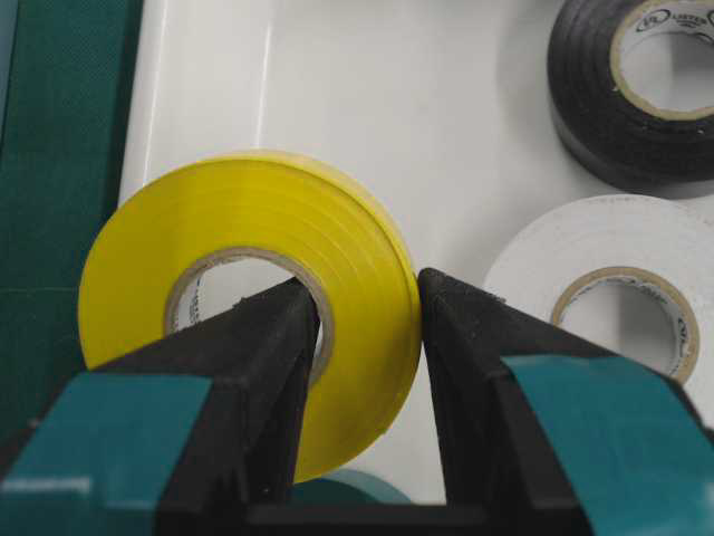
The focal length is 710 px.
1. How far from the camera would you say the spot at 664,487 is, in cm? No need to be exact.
about 6 cm
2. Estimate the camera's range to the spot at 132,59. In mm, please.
about 256 mm
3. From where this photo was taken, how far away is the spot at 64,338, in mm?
about 250 mm
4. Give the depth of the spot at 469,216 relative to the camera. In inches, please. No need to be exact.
about 8 in
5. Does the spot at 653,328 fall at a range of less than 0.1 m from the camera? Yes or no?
no
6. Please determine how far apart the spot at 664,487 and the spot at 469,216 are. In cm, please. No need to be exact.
about 15 cm
